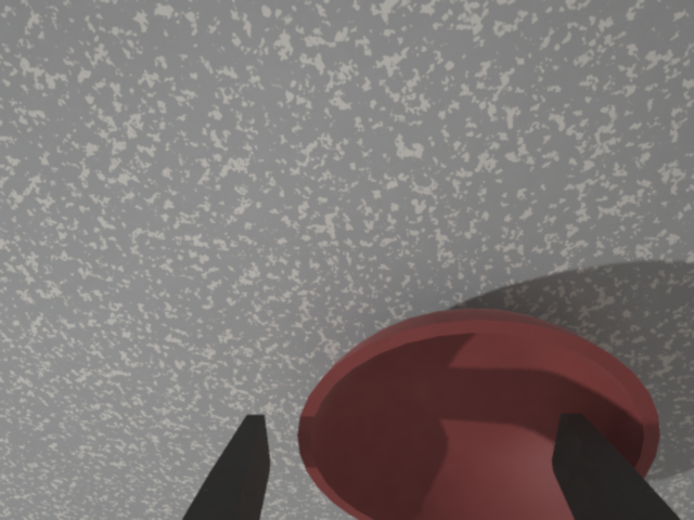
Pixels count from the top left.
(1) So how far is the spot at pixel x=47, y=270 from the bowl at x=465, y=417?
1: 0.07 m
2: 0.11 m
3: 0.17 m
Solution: 2: 0.11 m
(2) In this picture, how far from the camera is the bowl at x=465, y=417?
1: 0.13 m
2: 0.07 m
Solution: 1: 0.13 m
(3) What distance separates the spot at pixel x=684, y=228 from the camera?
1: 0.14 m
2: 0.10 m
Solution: 2: 0.10 m
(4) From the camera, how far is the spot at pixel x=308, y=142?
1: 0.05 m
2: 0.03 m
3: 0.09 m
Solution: 3: 0.09 m
